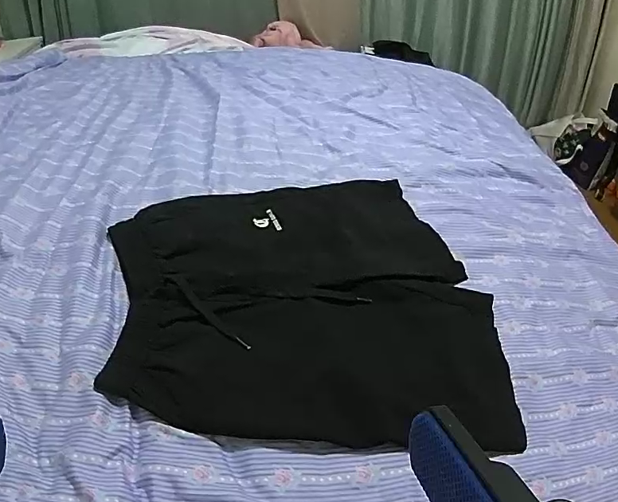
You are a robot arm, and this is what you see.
- How big is the depth gap between the small white logo at pixel [266, 221] and the pants at pixel [309, 319]?
- 15.8 centimeters.
- what's the real distance the pants at pixel [309, 319] to the small white logo at pixel [266, 221]
- 21.7 centimeters.
- Let me know the depth of pixel [435, 87].
- 151.1 centimeters.
- Can you estimate how far pixel [435, 87] is from pixel [205, 429]?
- 135.5 centimeters.
- What's the z-distance of pixel [205, 429] from the camera?
- 49.4 centimeters.
- What's the range from the camera to pixel [284, 213]?
- 79.8 centimeters.
